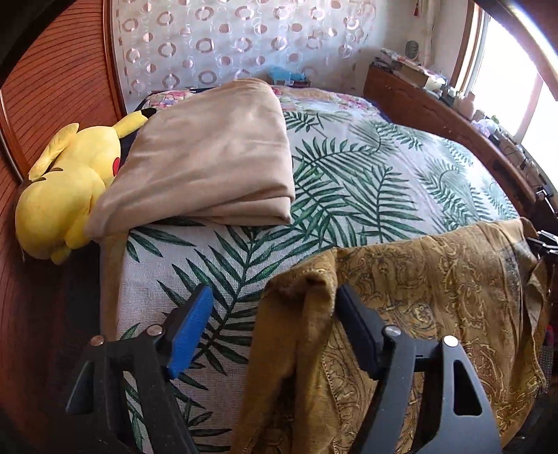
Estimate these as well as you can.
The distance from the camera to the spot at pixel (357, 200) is 178 millimetres.
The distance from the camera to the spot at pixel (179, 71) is 1277 millimetres.
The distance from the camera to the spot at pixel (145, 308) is 109 millimetres.
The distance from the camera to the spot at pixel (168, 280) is 121 millimetres.
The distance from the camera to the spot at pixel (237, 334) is 108 millimetres.
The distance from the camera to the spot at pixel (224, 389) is 90 millimetres.
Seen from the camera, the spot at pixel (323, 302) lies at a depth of 95 millimetres.
